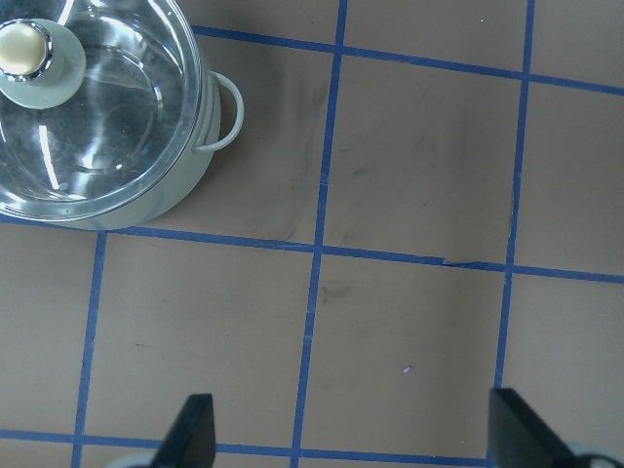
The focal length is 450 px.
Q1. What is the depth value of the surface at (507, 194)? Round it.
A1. Estimated at 55 cm.

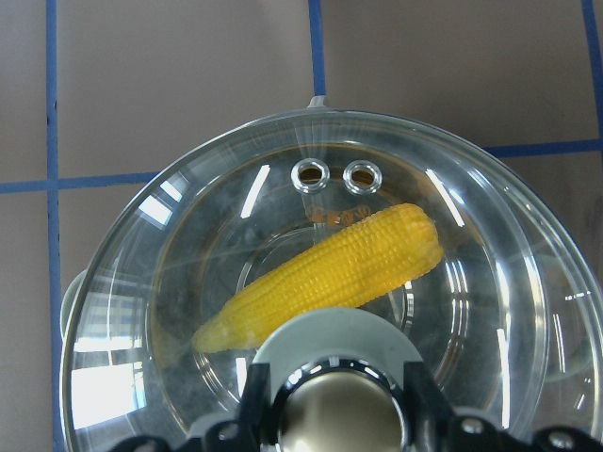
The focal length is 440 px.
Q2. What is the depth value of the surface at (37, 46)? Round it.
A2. Estimated at 40 cm.

